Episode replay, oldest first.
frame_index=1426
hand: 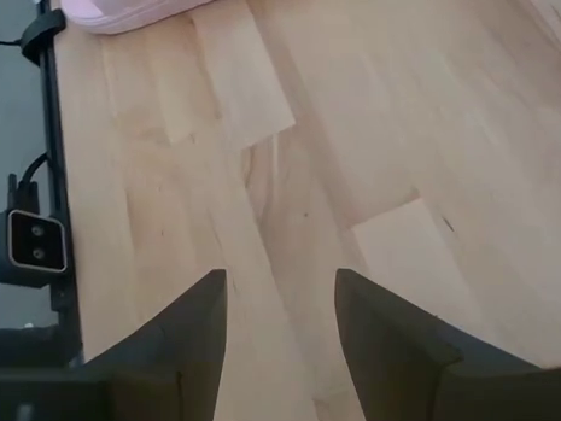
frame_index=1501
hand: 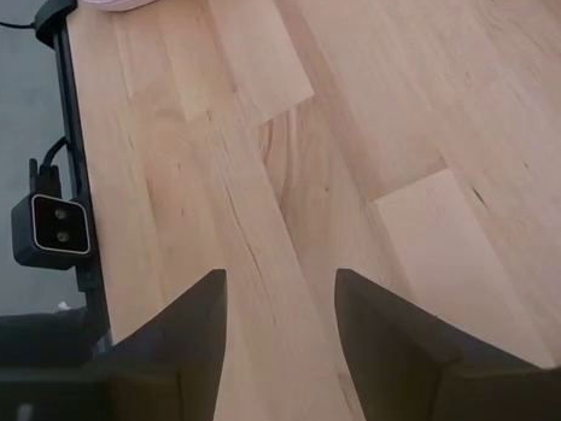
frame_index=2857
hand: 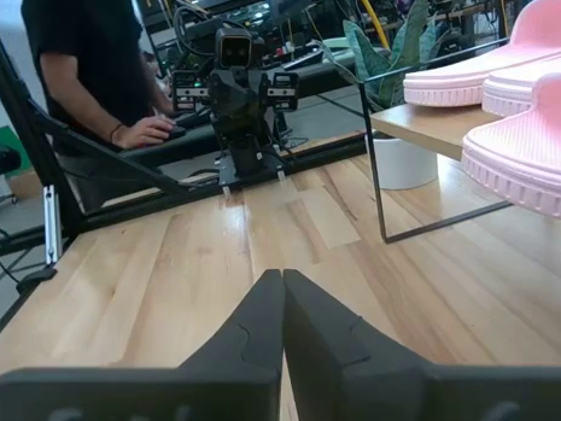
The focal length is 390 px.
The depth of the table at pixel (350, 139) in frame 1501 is 23.2 cm.
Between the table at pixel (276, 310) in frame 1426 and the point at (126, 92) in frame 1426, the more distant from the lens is the point at (126, 92) in frame 1426.
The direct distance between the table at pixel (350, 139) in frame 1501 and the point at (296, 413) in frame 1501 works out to 15.5 cm.
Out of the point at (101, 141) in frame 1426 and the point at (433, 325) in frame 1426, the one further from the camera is the point at (101, 141) in frame 1426.
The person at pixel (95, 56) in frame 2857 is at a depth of 90.3 cm.
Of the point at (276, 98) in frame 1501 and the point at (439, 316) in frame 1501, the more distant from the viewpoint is the point at (276, 98) in frame 1501.
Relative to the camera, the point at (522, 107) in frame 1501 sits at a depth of 20.1 cm.
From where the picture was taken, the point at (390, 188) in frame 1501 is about 21.6 cm away.
